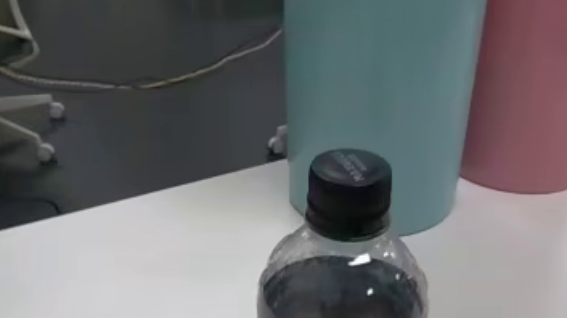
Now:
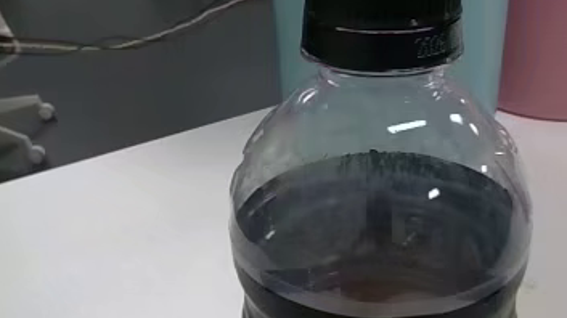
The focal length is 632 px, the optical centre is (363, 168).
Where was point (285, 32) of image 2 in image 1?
[293, 114]
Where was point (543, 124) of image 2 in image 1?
[497, 193]
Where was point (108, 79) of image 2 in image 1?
[117, 81]
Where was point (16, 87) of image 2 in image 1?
[28, 82]
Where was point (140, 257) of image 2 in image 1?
[171, 287]
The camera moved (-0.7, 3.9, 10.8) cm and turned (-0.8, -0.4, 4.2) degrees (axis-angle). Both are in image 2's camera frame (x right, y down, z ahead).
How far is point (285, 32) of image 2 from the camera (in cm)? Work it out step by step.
Match in image 1: (293, 114)
Lens distortion: small
Corrected for the turn = (293, 114) rotated by (0.8, 0.4, -4.2) degrees = (293, 110)
Shift in y = 110 - 32 = 78 px
Pixels from centre = 110 - 168 = -58 px
Depth = (focal length * move down - pixels from centre * move ahead) / shift = (632 * 3.9 - (-58) * 10.8) / 78 = (2464.8 - (-626.4)) / 78 = 3091.2 / 78 = 39.6 cm
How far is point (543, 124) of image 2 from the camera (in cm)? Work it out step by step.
Match in image 1: (497, 193)
Lens distortion: small
Corrected for the turn = (497, 193) rotated by (0.8, 0.4, -4.2) degrees = (503, 174)
Shift in y = 174 - 124 = 50 px
Pixels from centre = 174 - 168 = 6 px
Depth = (focal length * move down - pixels from centre * move ahead) / shift = (632 * 3.9 - 6 * 10.8) / 50 = (2464.8 - 64.8) / 50 = 2400 / 50 = 48.0 cm
